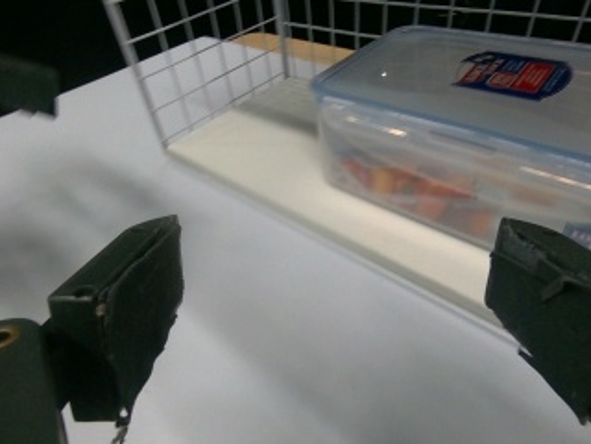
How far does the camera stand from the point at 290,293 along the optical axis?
0.730ft

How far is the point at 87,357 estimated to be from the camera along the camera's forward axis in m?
0.064

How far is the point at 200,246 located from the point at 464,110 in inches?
6.74

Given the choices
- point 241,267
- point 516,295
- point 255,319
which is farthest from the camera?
point 241,267

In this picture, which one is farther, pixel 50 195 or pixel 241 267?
pixel 50 195

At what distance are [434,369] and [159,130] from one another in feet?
0.864

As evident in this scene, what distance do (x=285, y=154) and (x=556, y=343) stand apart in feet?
0.810

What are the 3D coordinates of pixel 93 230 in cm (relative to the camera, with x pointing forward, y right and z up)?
(27.8, -14.1, -0.6)

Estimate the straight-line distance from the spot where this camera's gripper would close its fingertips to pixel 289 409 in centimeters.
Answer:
9.9

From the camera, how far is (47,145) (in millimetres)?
378

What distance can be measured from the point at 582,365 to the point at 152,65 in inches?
21.92

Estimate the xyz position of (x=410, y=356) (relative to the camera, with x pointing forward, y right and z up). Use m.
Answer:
(0.188, 0.054, -0.063)

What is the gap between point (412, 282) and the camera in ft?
0.708

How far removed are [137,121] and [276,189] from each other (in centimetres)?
20.7

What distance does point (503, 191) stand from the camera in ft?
0.625

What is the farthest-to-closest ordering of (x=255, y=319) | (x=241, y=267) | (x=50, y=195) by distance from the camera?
(x=50, y=195)
(x=241, y=267)
(x=255, y=319)

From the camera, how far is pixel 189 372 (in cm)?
19.3

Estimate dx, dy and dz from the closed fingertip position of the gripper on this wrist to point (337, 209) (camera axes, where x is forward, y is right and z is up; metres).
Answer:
(0.139, 0.017, 0.014)

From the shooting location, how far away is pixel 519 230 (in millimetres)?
84

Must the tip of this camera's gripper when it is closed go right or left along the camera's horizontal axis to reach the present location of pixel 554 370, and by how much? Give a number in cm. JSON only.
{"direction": "right", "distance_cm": 3.9}

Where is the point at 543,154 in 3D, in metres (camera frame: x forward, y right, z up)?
(0.171, 0.106, 0.029)

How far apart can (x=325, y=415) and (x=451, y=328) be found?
7.4cm

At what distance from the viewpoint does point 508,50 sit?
24.8cm

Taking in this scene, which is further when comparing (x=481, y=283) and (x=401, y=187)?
(x=401, y=187)

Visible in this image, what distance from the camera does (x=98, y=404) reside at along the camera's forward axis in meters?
0.067

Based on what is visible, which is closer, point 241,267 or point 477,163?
point 477,163

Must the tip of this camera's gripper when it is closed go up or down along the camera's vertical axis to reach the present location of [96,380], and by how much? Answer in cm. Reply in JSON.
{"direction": "down", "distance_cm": 1.9}
